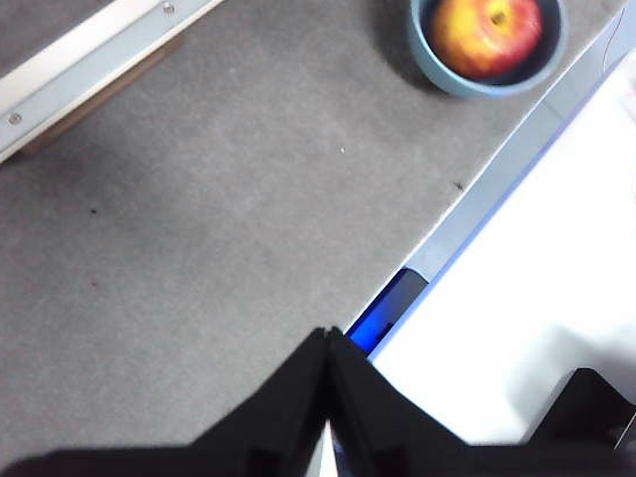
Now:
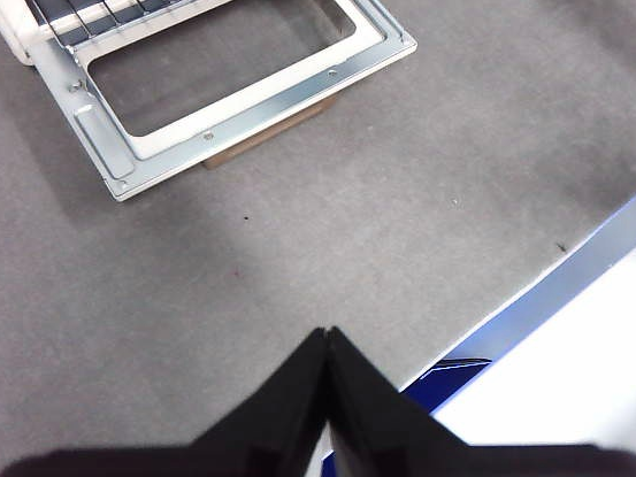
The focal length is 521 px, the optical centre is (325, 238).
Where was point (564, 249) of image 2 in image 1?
[460, 187]
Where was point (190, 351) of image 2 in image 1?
[55, 389]
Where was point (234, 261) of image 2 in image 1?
[88, 269]
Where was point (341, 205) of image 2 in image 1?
[210, 175]
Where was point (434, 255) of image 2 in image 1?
[326, 218]
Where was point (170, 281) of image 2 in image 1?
[10, 309]
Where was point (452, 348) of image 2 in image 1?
[358, 319]
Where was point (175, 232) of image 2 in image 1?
[3, 246]
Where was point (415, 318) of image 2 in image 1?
[315, 295]
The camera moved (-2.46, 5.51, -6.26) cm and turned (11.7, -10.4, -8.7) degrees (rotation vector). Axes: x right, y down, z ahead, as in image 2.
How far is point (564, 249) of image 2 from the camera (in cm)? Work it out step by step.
Match in image 1: (460, 187)
Lens distortion: small
Without the rotation = (460, 187) rotated by (-11.7, 10.4, 8.7) degrees = (566, 324)
Parallax in y = 324 − 249 = 75 px
Pixels from centre = 324 − 238 = 86 px
Depth = (focal length × move down − pixels from centre × move ahead) / parallax = (521 × 5.51 − 86 × (-6.26)) / 75 = (2870.71 − (-538.36)) / 75 = 3409.07 / 75 = 45.5 cm
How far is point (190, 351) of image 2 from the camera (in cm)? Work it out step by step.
Match in image 1: (55, 389)
Lens distortion: small
Without the rotation = (55, 389) rotated by (-11.7, 10.4, 8.7) degrees = (124, 459)
Parallax in y = 459 − 351 = 108 px
Pixels from centre = 459 − 238 = 221 px
Depth = (focal length × move down − pixels from centre × move ahead) / parallax = (521 × 5.51 − 221 × (-6.26)) / 108 = (2870.71 − (-1383.46)) / 108 = 4254.17 / 108 = 39.4 cm
